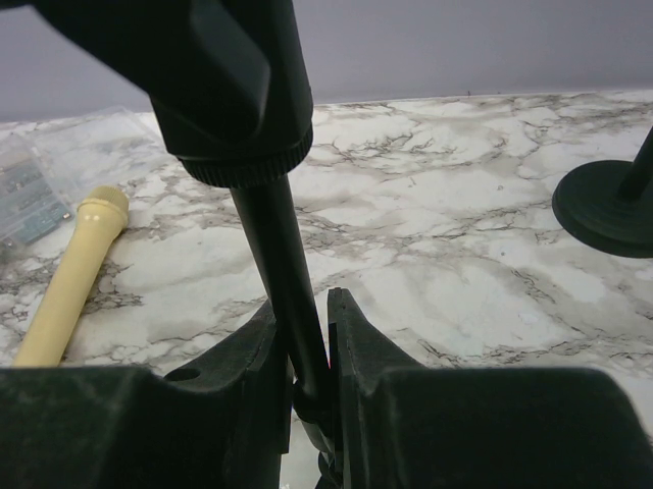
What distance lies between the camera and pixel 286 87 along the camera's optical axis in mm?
62

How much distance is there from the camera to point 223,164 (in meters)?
0.064

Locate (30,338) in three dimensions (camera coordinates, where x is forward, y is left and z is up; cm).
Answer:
(33.3, 25.2, -7.8)

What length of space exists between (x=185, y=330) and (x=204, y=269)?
66mm

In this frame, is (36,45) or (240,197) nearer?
(240,197)

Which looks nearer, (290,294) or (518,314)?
(290,294)

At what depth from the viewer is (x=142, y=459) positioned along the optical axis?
3.4 cm

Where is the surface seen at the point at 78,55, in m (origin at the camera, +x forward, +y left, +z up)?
(0.568, 0.361, 0.275)

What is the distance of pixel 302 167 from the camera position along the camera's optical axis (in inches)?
18.50

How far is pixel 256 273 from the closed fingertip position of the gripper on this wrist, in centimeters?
23.8

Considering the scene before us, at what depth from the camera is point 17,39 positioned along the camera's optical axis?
22.09 inches

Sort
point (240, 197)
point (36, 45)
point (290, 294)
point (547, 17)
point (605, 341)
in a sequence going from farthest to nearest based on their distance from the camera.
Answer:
point (36, 45)
point (547, 17)
point (605, 341)
point (290, 294)
point (240, 197)

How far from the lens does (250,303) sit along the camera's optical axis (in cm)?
35.9

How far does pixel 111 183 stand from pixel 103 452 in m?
0.555

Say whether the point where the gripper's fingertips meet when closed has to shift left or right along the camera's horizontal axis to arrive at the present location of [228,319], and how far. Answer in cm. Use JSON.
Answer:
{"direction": "left", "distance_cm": 8.3}

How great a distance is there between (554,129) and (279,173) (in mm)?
473

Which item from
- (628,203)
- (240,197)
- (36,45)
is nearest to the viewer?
(240,197)

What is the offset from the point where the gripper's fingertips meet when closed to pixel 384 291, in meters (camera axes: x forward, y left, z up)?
(0.196, -0.053, -0.019)

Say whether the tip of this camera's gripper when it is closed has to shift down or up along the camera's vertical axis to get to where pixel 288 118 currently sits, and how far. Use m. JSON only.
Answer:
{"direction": "up", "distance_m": 0.040}

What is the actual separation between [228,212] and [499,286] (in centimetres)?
28.4

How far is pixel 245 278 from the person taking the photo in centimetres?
37.8

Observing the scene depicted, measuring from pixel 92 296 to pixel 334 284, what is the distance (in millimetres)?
241

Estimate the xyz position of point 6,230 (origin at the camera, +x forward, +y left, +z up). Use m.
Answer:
(0.466, 0.380, 0.019)

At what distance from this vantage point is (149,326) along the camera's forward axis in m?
0.359

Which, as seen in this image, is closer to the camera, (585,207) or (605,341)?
(605,341)

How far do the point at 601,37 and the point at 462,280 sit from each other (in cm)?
34.6

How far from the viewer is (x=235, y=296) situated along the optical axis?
1.200 ft
